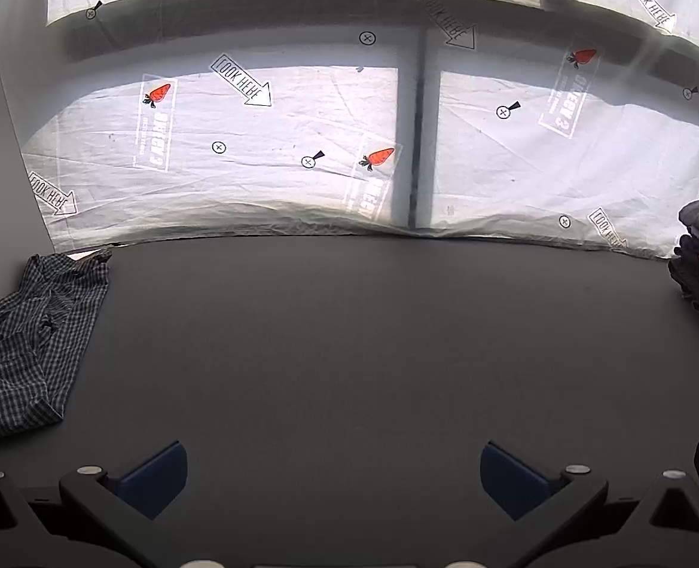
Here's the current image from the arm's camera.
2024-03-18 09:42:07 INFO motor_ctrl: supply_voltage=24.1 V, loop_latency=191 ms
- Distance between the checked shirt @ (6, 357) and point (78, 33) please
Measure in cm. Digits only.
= 72.7
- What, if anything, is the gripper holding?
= Nothing; it is empty.
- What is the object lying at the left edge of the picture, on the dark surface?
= It is a piece of dark checked fabric that resembles a folded garment.
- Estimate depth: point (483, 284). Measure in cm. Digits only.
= 77.2
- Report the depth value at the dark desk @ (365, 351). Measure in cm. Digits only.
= 59.4
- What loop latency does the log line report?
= 191 ms
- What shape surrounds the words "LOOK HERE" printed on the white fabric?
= An arrow.
